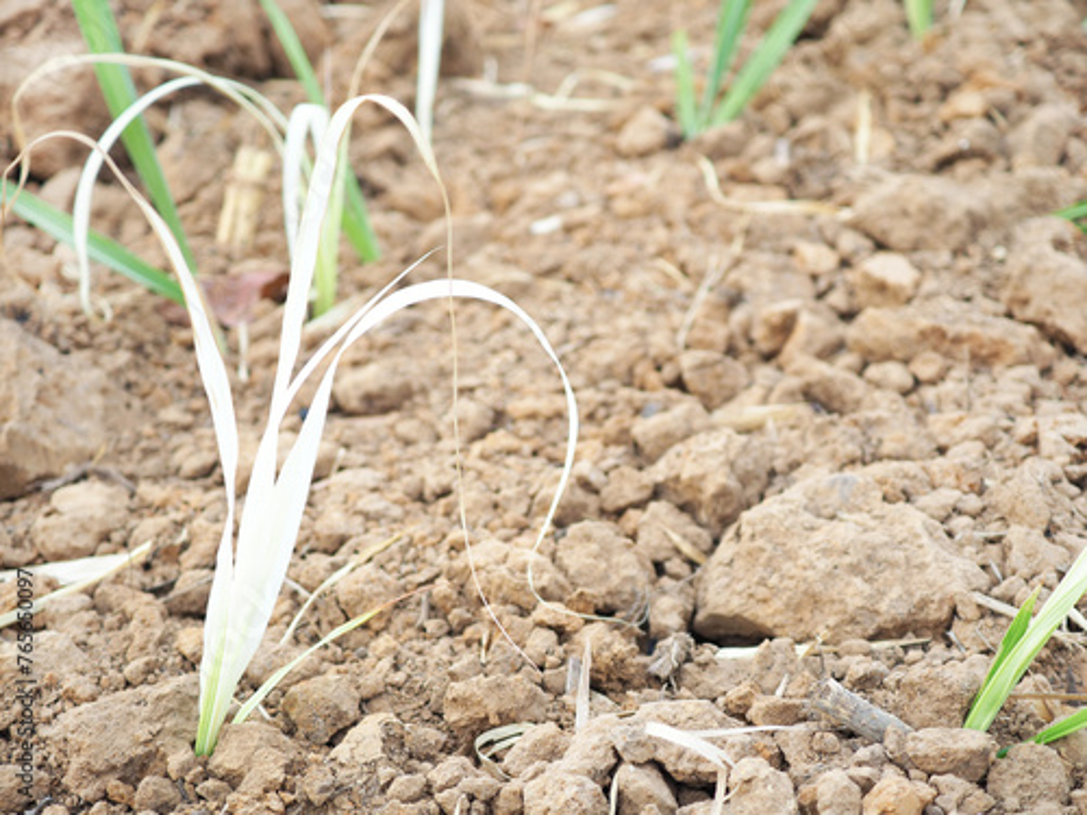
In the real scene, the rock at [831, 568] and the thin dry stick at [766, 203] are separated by 30.0 centimetres, point to point.
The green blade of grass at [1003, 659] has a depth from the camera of 49.3 centimetres.
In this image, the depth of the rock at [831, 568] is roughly 56.3 centimetres.
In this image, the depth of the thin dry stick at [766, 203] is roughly 80.2 centimetres.
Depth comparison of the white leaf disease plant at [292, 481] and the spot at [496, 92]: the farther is the spot at [496, 92].
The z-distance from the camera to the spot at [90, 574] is 59.8 centimetres.
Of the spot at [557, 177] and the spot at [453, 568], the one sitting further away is the spot at [557, 177].
